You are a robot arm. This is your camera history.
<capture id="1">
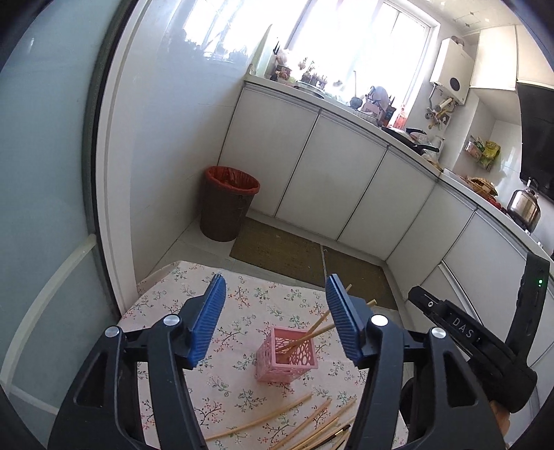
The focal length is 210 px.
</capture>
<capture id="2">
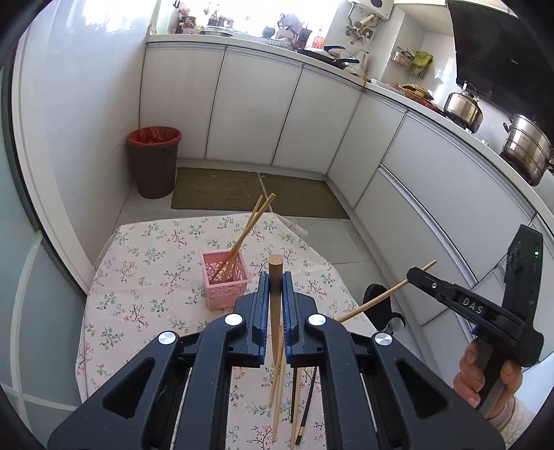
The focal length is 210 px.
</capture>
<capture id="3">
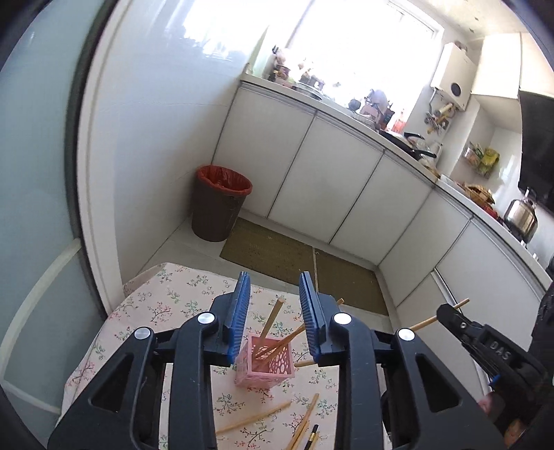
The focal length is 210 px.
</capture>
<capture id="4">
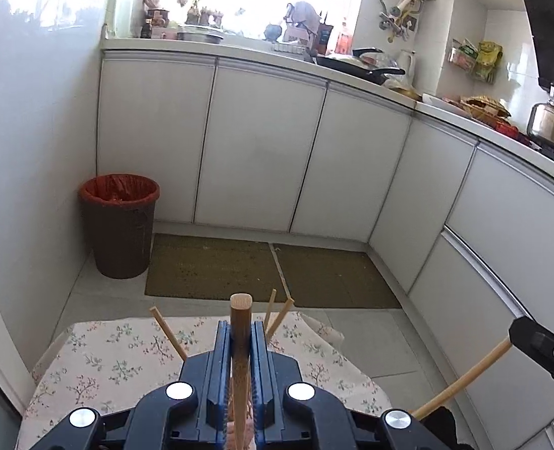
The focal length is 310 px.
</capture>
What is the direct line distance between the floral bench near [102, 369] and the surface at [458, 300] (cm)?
98.0 cm

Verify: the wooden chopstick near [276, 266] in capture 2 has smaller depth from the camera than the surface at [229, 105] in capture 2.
yes

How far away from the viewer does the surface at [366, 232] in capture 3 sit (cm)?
118.2 cm

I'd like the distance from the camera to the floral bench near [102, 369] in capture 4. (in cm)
39.6 cm

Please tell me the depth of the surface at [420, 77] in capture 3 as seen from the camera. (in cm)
113.3 cm

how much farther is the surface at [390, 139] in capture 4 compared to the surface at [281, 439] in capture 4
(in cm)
112.6 cm

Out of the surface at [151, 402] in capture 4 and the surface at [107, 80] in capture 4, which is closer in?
the surface at [151, 402] in capture 4

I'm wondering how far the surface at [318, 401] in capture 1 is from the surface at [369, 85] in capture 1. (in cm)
185.0 cm

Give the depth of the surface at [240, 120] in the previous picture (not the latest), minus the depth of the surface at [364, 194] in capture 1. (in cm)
-14.4 cm

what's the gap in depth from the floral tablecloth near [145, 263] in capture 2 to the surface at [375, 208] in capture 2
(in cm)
58.6 cm

